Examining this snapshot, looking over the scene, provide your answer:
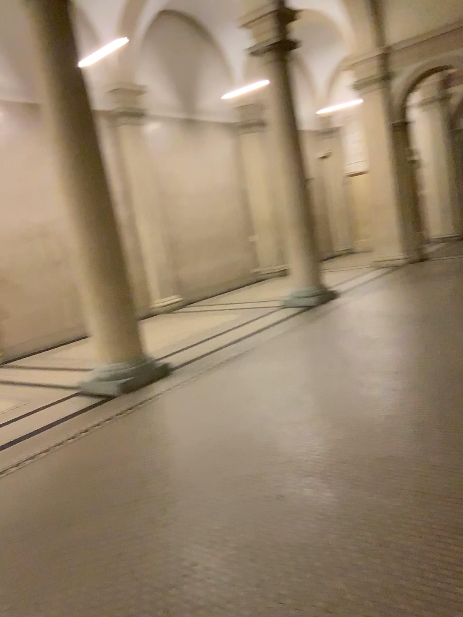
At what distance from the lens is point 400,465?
2789mm

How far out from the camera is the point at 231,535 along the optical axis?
2.43 meters

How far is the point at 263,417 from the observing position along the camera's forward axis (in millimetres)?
3898

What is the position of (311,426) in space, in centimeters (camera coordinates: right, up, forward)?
(56, -86, 353)

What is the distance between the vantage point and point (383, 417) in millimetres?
3465

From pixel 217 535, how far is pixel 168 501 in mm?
492

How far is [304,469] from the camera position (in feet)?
9.61

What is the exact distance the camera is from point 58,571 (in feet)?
7.85

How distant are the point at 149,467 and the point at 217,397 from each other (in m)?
1.32

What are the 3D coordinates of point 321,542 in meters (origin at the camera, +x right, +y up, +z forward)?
(0.40, -1.06, 2.25)

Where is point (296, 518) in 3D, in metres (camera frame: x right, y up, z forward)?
(0.32, -1.04, 2.47)

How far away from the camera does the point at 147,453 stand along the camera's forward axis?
11.8 ft

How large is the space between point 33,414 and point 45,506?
2.00 metres

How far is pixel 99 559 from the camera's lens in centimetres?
243

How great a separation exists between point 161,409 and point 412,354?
7.59ft

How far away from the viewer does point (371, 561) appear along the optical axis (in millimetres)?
2076
